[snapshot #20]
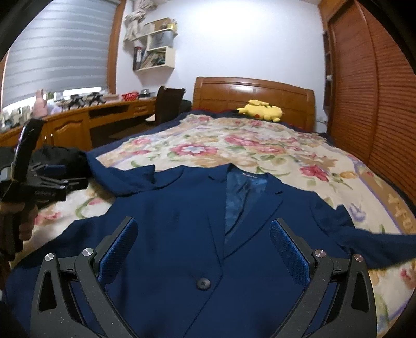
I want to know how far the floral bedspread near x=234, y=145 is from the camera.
0.808 meters
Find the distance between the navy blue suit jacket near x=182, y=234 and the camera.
0.259 meters
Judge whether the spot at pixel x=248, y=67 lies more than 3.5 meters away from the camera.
No
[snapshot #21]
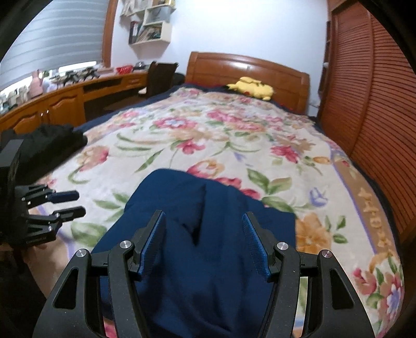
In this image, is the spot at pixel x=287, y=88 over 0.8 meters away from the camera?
Yes
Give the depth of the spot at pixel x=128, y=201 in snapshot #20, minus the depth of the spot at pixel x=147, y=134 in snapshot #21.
-0.310 meters
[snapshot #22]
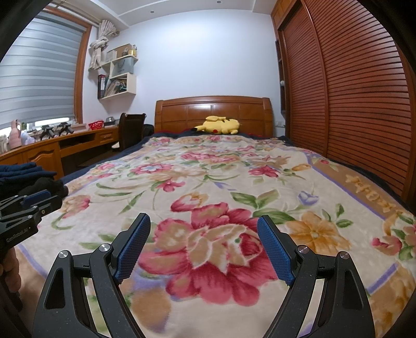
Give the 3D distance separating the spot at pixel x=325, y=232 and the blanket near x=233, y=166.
0.528 meters
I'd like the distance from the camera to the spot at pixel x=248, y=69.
1.715 meters
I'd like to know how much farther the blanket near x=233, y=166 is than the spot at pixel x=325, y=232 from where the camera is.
0.490 meters
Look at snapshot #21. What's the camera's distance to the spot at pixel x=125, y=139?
0.577 meters
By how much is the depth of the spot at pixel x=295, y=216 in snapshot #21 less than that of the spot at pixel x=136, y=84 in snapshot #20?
1.595 meters
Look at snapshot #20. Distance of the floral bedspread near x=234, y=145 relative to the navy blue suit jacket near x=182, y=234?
0.632 meters
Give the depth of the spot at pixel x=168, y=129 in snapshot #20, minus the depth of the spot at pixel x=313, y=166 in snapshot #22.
0.560 meters
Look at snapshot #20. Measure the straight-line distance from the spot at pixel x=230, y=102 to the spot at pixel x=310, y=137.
0.973 meters
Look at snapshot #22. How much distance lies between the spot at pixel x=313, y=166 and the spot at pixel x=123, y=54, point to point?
2.571 meters
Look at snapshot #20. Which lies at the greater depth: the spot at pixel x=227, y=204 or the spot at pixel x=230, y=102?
The spot at pixel x=230, y=102
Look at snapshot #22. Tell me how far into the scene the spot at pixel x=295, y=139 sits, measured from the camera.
1.376 meters
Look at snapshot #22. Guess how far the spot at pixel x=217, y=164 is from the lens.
0.784 meters
